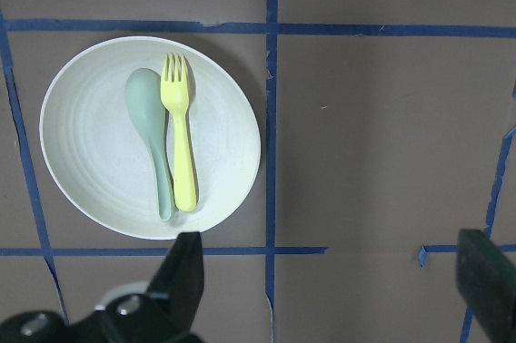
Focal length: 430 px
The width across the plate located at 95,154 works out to 20.1 cm.
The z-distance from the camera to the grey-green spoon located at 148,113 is 39.1 cm.
